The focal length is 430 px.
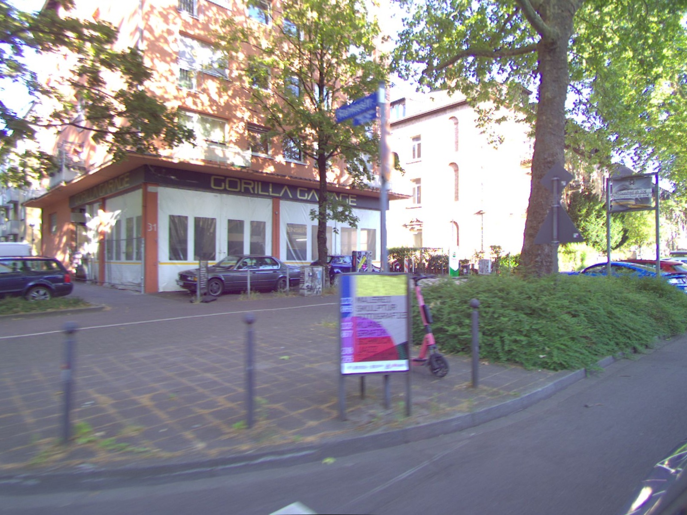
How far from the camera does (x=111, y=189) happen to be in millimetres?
17904

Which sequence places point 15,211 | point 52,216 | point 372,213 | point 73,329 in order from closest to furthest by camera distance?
point 73,329, point 372,213, point 52,216, point 15,211

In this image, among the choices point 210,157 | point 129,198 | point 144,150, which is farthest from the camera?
point 129,198

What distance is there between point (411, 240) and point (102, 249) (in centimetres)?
2450

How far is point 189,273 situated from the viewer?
14225mm

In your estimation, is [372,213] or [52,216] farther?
[52,216]

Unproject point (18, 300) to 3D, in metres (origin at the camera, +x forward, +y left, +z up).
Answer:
(10.37, 8.12, -1.04)

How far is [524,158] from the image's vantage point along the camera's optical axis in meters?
34.6

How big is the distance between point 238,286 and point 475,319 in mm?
10235

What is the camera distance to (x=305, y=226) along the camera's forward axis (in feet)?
66.2

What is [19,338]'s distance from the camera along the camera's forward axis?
7.37m

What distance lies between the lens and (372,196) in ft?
75.9

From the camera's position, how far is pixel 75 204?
21.7m

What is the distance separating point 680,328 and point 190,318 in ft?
33.6

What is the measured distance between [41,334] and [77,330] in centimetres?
60

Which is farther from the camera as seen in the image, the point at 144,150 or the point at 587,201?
the point at 587,201

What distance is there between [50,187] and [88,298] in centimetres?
1080

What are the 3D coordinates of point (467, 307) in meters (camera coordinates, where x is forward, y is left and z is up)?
(7.00, -2.01, -0.79)

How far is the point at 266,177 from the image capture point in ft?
59.7

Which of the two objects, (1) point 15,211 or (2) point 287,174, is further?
(1) point 15,211

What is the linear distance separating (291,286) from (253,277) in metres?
3.17

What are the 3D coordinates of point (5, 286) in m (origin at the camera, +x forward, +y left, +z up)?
(11.53, 9.42, -0.76)

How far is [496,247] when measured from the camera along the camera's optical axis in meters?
28.0
